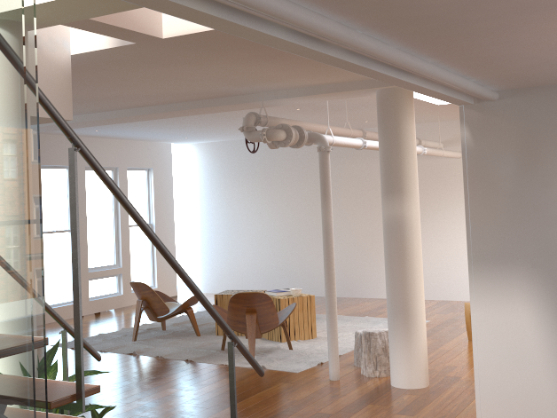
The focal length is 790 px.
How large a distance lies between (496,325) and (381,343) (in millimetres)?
2192

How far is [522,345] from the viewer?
210 inches

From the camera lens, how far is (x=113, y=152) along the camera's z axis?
1289 cm

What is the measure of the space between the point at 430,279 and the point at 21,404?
11.6m

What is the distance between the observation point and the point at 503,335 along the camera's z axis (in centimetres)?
539

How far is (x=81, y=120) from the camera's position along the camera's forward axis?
852 centimetres

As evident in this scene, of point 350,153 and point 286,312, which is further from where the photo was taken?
point 350,153

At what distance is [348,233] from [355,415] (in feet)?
23.8

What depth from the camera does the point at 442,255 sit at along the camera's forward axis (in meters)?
12.7

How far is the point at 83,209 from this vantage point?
12.2 m

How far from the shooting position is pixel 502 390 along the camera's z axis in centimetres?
541

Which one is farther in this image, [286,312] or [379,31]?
[286,312]

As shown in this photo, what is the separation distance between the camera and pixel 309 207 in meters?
13.7

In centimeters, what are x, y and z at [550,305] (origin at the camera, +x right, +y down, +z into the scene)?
(173, 61, 525)

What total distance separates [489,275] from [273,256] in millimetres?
8736

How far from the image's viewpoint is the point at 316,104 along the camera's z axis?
9.41 metres

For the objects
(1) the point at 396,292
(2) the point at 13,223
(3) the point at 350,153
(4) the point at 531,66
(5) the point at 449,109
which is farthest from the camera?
(3) the point at 350,153

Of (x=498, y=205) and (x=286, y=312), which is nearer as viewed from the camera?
(x=498, y=205)

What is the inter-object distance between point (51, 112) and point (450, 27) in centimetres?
181

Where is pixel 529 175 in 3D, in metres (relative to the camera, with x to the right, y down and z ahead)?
(1.63, -0.22, 5.27)

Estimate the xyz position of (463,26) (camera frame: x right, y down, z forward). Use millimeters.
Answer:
(740, -735, 3195)

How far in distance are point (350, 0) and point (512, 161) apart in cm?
297

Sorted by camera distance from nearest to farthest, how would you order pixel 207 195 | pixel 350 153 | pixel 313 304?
1. pixel 313 304
2. pixel 350 153
3. pixel 207 195
